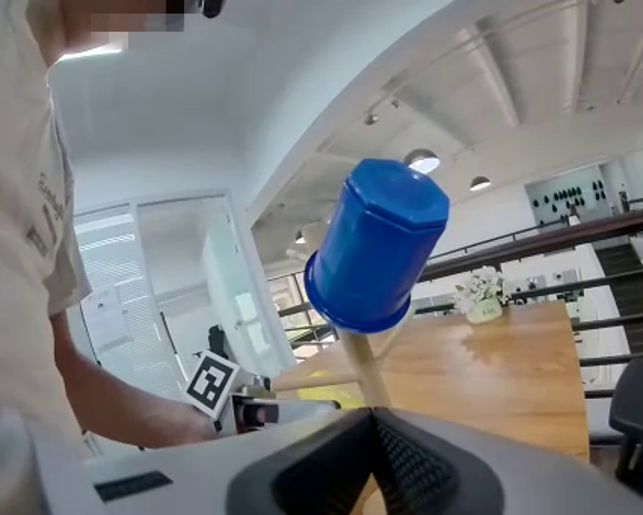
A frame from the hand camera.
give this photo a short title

upside-down blue cup by the gripper

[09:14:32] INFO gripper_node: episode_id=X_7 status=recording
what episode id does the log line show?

the episode id in the log is X_7.

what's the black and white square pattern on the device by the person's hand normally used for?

visual tracking by a camera

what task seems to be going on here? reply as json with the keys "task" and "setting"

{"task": "handling a blue cup with a gripper", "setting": "indoor room with a wooden table"}

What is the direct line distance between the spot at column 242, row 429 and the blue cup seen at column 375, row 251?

25.2 cm

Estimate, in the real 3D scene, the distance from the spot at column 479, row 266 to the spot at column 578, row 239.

44.8 cm

